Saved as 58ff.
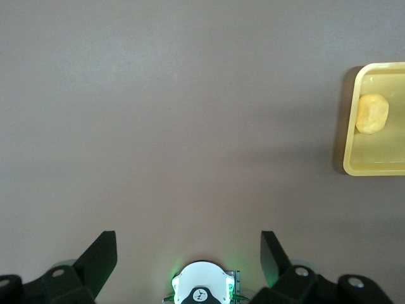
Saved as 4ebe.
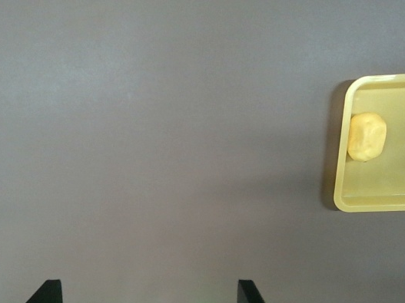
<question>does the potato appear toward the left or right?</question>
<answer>right</answer>
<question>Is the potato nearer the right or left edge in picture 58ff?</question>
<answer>right</answer>
